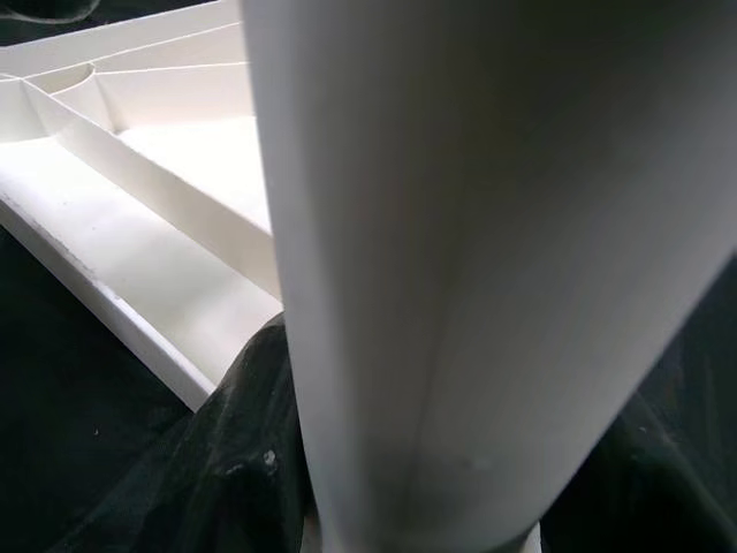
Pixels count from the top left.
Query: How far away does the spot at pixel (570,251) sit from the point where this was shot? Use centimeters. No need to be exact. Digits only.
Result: 5
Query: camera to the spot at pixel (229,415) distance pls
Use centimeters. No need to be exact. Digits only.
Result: 6
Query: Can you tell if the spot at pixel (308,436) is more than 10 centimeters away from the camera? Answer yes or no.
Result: no
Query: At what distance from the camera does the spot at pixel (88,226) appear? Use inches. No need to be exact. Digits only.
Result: 8
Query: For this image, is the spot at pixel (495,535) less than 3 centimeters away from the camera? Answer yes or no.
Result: no
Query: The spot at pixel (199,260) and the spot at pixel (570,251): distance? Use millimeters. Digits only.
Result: 166
